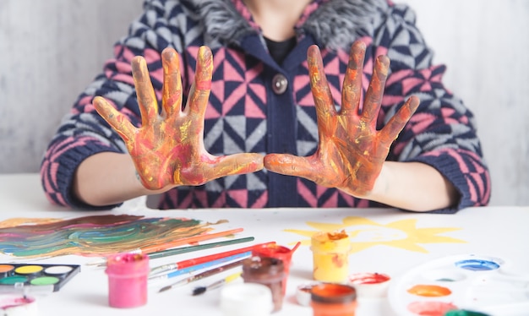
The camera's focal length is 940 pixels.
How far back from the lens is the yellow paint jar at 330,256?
83 centimeters

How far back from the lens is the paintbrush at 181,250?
92 centimeters

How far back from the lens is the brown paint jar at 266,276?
76 centimeters

